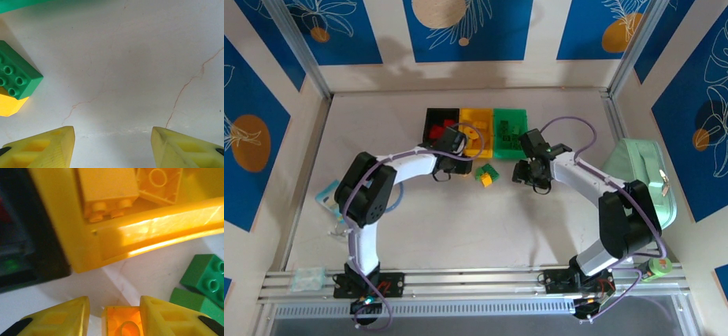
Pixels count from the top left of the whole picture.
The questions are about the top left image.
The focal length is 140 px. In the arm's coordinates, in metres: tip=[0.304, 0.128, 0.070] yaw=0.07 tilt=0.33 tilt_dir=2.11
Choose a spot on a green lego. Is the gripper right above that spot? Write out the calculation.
Green lego: at (15, 75)
Where the gripper would land: (121, 106)
Offset right in the picture ≈ -0.107 m
Offset up in the picture ≈ 0.033 m
Picture right, in the arm's axes = (cos(yaw), sin(yaw)) = (cos(0.07), sin(0.07)) = (0.998, 0.070)
Picture up, in the arm's axes = (-sin(yaw), cos(yaw)) = (-0.070, 0.998)
Move = offset right × picture right + offset up × picture up = -0.107 × (0.998, 0.070) + 0.033 × (-0.070, 0.998) = (-0.109, 0.025) m
Goal = tip + move = (0.304, 0.128) + (-0.109, 0.025) = (0.195, 0.153) m
Distance to move = √((-0.109)² + 0.025²) = 0.112 m
Lined up (within 0.02 m)? 0.112 ≥ 0.02, so no
